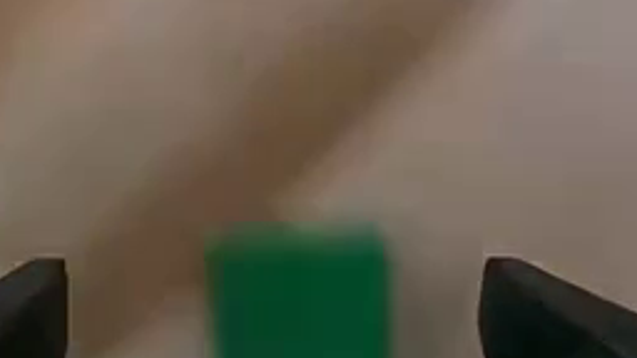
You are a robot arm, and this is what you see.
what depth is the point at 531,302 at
0.096 m
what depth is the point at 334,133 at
0.125 m
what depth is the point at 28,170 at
0.125 m
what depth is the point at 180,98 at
0.124 m
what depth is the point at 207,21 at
0.122 m
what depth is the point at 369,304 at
0.129 m
